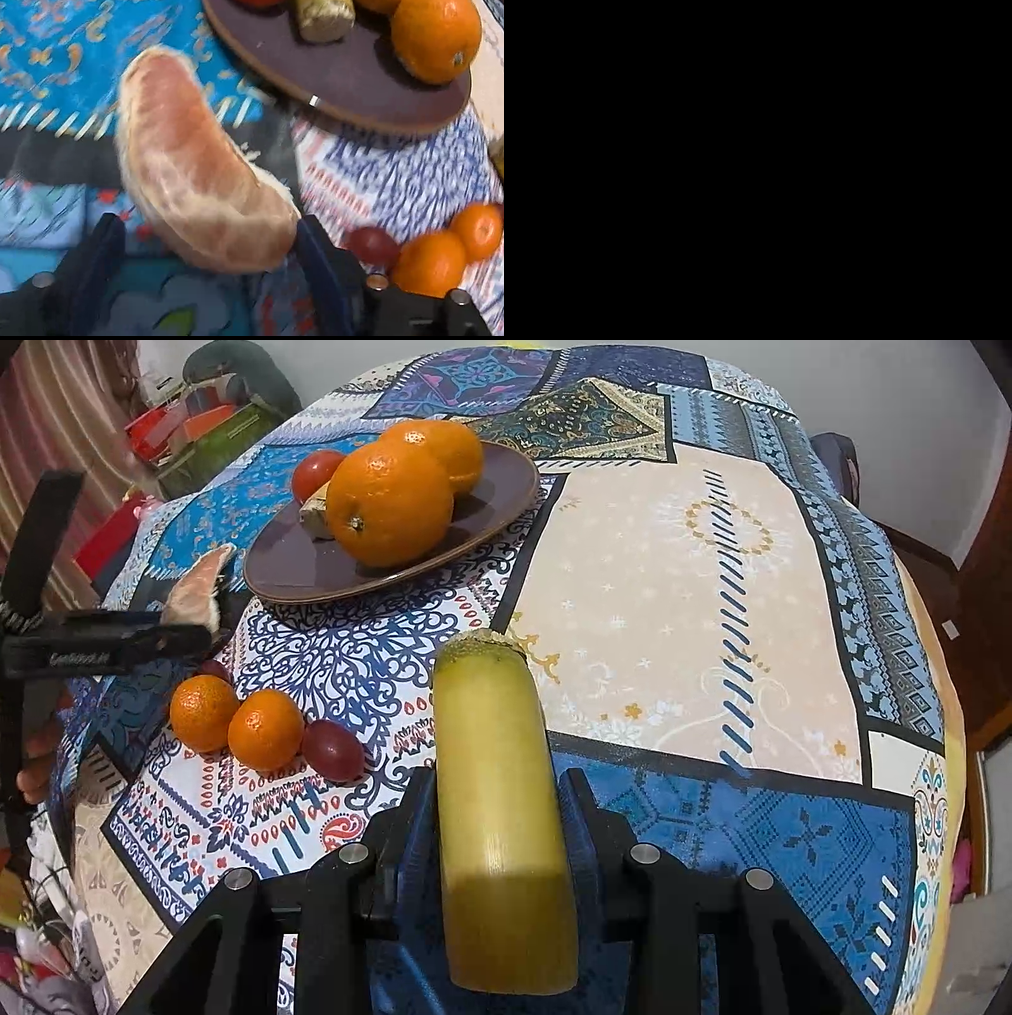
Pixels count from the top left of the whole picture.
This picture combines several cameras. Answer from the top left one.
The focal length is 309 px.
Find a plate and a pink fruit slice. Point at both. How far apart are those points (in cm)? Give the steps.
Plate: at (339, 78), depth ~ 15.7 cm
Pink fruit slice: at (194, 163), depth ~ 10.3 cm
Gap in the image plane ~ 8.7 cm
Depth gap = 15.7 - 10.3 = 5.4 cm
Straight-line distance = sqrt(gap in the image plane**2 + depth gap**2) = sqrt(8.7**2 + 5.4**2) = 10.2 cm
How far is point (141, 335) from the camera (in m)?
0.098
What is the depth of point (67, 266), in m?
0.078
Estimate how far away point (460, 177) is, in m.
0.140
